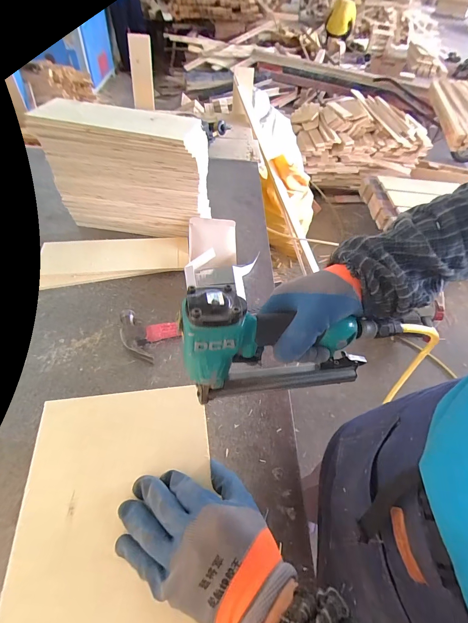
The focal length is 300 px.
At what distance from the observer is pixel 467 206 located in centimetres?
32.2

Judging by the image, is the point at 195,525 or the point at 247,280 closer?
the point at 195,525

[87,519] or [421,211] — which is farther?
[421,211]

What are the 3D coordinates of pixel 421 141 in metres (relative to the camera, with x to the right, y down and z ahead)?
(1.423, -1.289, 2.262)

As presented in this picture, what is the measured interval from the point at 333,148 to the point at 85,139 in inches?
80.90

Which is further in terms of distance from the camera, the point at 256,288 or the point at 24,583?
the point at 256,288

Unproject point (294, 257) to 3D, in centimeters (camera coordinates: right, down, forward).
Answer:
(38.8, -35.0, 192.8)

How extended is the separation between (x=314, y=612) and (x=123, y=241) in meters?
0.74

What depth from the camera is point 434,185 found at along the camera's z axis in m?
2.30

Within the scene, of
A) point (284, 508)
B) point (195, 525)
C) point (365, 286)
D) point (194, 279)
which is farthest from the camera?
point (194, 279)

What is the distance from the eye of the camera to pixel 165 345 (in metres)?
0.59

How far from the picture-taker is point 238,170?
106.9cm

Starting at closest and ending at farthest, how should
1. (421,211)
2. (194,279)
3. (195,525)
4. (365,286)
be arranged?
1. (195,525)
2. (365,286)
3. (421,211)
4. (194,279)

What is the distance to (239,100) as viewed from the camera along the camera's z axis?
142.9cm

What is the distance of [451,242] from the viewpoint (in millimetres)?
328

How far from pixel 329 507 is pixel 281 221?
4.742 feet

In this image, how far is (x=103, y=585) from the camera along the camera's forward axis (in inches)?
11.28

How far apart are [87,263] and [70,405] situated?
41.7 cm

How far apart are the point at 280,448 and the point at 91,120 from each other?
0.80m

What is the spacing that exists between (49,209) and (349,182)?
84.04 inches

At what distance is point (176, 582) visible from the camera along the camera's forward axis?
0.847 ft

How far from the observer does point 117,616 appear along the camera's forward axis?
0.28 meters

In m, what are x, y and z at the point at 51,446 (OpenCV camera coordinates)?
(-0.214, 0.158, 0.349)
